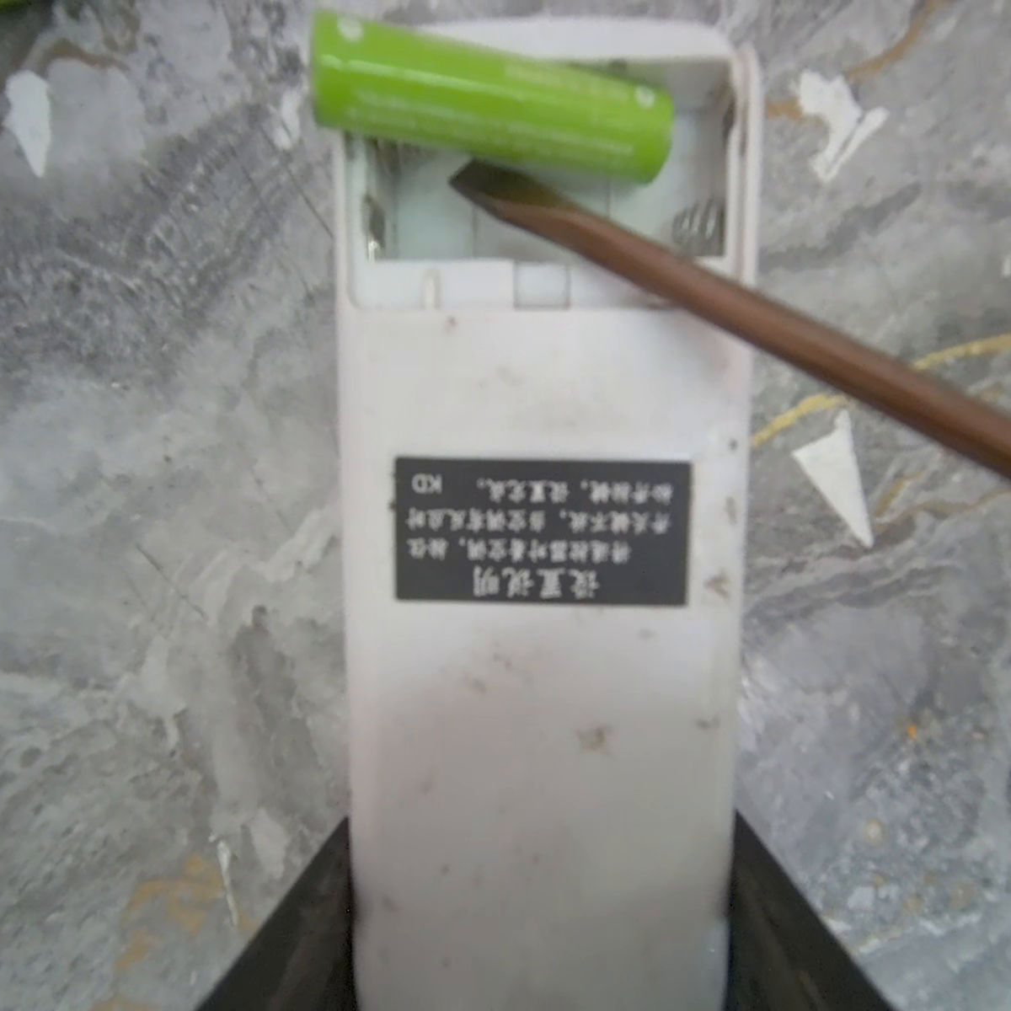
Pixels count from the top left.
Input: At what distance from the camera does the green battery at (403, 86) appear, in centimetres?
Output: Estimated at 6.2 cm.
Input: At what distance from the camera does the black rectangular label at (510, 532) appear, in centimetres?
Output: Estimated at 7.0 cm.
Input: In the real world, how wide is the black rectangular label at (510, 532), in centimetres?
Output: About 1.6 cm, judging by the image.
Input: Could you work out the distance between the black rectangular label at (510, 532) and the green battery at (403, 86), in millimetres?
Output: Roughly 48 mm.
